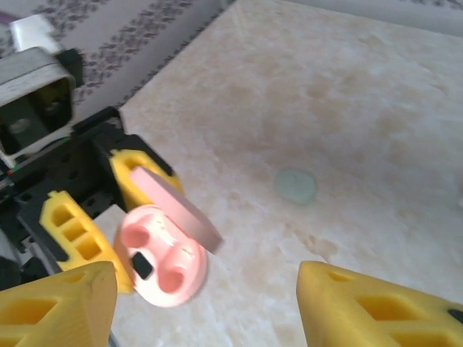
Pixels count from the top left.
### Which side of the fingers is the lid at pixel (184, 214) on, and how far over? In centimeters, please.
Left: 0.9 centimetres

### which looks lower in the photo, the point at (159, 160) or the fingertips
The fingertips

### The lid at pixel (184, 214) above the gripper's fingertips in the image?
Yes

